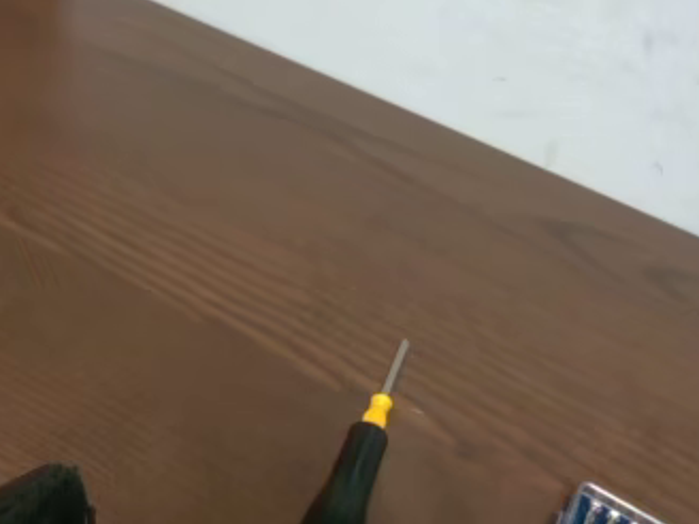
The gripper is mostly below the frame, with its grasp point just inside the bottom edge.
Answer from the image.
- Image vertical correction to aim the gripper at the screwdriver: Down
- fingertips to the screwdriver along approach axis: 120mm
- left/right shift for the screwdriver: Left by 35mm
